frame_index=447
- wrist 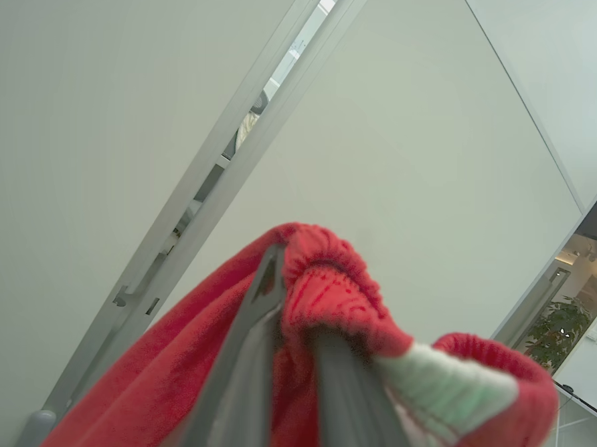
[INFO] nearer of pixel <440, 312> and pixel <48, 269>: Pixel <48, 269>.
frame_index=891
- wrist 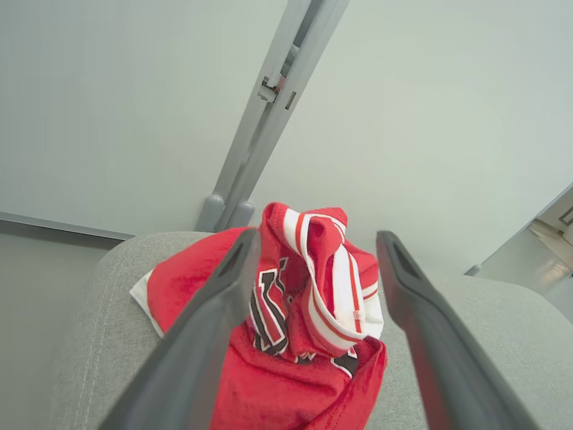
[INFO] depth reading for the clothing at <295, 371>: 19.9 cm.
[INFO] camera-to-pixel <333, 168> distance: 67.0 cm.
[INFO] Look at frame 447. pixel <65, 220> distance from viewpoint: 44.8 cm.
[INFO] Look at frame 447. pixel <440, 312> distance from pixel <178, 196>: 73.5 cm.
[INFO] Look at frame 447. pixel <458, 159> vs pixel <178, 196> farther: Pixel <458, 159>.
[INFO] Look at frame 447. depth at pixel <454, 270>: 84.5 cm.
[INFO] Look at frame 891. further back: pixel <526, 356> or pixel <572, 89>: Pixel <572, 89>.
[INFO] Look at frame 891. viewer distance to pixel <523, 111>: 65.4 cm.
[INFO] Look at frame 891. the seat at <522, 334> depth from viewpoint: 52.3 cm.
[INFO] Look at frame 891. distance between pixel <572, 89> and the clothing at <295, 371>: 90.6 cm.
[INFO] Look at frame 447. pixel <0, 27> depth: 34.4 cm.
